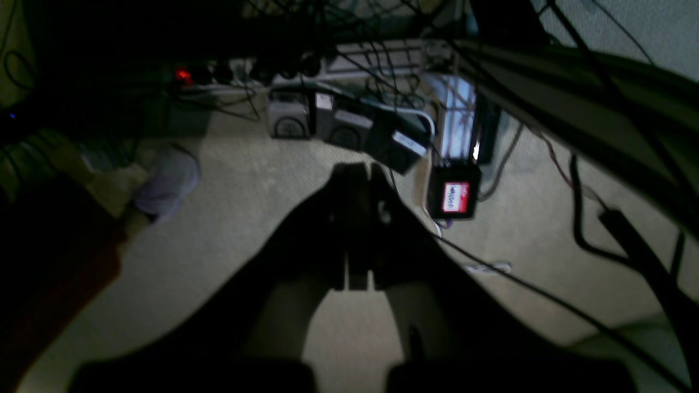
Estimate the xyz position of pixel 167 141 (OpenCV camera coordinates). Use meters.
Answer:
(-0.362, -0.113, 0.572)

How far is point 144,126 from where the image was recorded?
21.88 inches

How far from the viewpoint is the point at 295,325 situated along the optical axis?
0.246ft

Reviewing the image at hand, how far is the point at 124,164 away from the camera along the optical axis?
53.2 centimetres

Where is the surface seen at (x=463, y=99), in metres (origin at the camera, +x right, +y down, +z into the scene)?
(0.179, -0.166, 0.488)

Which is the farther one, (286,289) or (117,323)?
(117,323)

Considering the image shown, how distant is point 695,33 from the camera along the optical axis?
0.522 metres

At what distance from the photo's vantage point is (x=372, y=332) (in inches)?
34.04

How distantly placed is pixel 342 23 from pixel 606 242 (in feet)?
2.617

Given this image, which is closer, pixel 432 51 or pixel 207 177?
pixel 432 51

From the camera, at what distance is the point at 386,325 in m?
0.846

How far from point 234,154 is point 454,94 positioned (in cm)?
42.3

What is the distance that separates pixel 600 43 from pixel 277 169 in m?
0.657

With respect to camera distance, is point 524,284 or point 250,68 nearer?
point 250,68

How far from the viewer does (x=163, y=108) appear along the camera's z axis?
536 mm

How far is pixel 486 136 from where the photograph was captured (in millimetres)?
532

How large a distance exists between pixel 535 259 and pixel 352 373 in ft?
2.178

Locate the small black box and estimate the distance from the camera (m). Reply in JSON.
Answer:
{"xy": [454, 196], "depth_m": 0.572}
